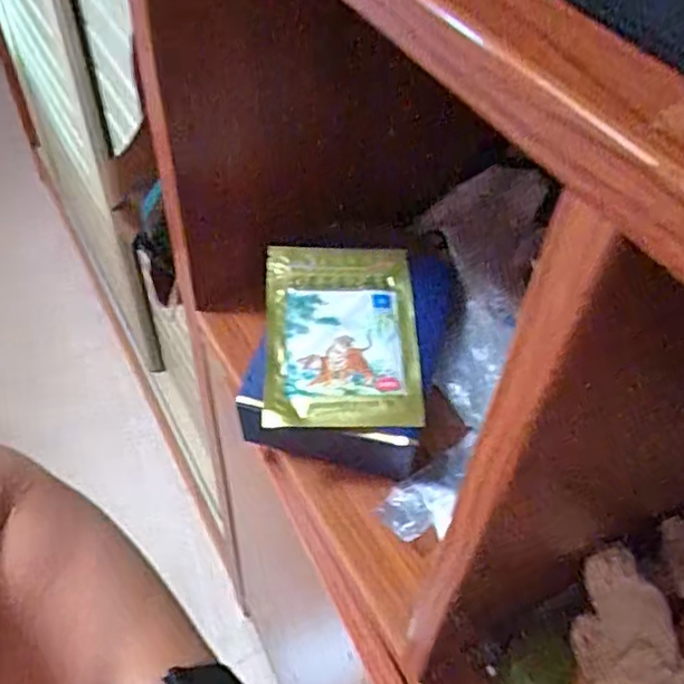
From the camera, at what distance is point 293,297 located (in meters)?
0.560

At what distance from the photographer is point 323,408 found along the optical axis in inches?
20.06

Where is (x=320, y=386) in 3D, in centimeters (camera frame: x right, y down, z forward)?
(-1.6, 3.3, 52.2)

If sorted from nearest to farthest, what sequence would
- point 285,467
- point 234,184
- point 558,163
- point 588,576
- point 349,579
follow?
point 558,163 → point 588,576 → point 349,579 → point 285,467 → point 234,184

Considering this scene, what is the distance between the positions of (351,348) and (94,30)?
2.140 feet

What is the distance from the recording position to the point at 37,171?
85.61 inches

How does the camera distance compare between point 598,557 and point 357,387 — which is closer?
point 598,557

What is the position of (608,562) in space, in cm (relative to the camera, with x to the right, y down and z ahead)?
(17.1, 14.2, 45.3)

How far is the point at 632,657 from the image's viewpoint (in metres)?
0.434

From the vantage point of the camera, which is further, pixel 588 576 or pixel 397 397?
pixel 397 397

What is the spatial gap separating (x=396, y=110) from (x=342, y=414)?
30.7 centimetres

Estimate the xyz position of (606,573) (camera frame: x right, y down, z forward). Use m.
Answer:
(0.169, 0.149, 0.451)

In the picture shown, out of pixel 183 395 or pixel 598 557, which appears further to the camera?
pixel 183 395

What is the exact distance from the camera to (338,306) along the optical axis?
56.4cm

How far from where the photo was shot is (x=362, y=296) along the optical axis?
22.44 inches

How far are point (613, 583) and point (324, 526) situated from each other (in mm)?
203

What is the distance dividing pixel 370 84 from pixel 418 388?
0.934 ft

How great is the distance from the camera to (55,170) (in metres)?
2.095

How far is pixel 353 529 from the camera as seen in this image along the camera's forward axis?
1.717 feet

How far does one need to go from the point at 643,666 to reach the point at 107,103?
959 mm

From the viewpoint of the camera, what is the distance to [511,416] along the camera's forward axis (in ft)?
0.770

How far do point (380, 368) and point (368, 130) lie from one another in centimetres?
26.6

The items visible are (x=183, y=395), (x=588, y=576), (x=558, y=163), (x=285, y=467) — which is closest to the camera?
(x=558, y=163)
